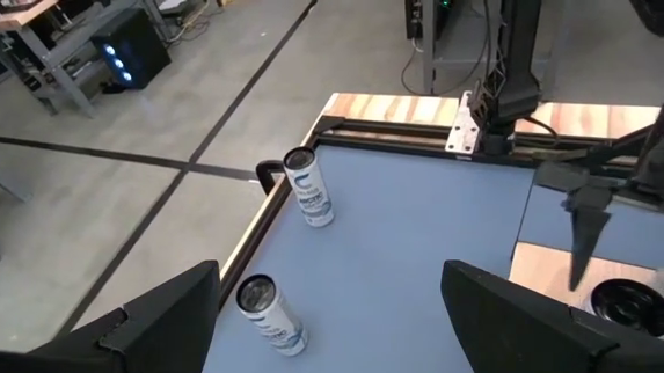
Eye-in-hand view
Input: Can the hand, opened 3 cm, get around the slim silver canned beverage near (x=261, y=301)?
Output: no
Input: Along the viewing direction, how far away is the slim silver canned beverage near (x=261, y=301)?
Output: Along the camera's viewing axis, the slim silver canned beverage near (x=261, y=301) is 0.469 m out.
